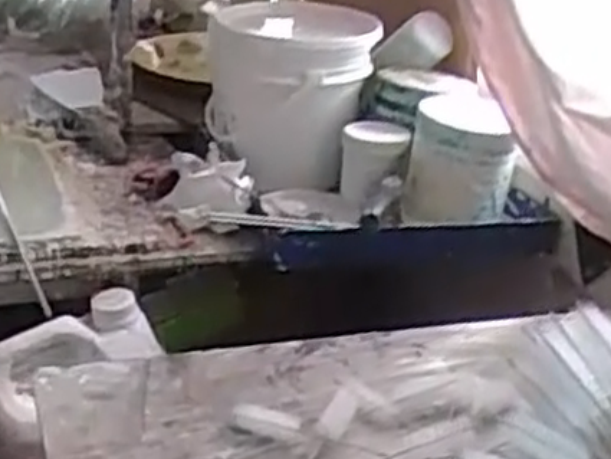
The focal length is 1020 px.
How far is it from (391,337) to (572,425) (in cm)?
28.6

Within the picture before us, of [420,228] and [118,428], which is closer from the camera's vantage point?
[118,428]

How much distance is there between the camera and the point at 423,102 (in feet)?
3.477

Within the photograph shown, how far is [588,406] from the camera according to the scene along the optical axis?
594 mm

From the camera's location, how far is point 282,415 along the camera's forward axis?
0.737 meters

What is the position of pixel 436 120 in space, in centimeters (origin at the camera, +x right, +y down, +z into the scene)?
(13.5, -11.3, 106.0)

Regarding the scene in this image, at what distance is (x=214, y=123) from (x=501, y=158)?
0.333 metres

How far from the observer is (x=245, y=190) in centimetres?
103.6

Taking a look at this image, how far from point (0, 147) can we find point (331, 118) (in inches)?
15.48

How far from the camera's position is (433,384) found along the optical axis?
2.586ft

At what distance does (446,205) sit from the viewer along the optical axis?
1.067 m

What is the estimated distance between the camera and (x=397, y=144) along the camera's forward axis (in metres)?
1.077

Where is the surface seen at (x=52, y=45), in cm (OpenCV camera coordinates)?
(-39.1, -28.5, 156.3)

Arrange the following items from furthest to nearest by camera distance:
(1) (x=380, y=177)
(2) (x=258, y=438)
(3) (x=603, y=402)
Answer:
(1) (x=380, y=177), (2) (x=258, y=438), (3) (x=603, y=402)

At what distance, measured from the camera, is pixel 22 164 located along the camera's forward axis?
1.160 meters

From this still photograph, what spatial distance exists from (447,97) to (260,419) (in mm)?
468

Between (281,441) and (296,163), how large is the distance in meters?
0.504

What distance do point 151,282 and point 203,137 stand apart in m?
0.179

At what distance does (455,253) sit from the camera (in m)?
1.088

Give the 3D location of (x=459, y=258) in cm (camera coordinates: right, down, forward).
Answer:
(16.4, 3.1, 109.6)

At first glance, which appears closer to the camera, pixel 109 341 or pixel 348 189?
pixel 109 341

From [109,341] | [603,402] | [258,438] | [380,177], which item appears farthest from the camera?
[380,177]
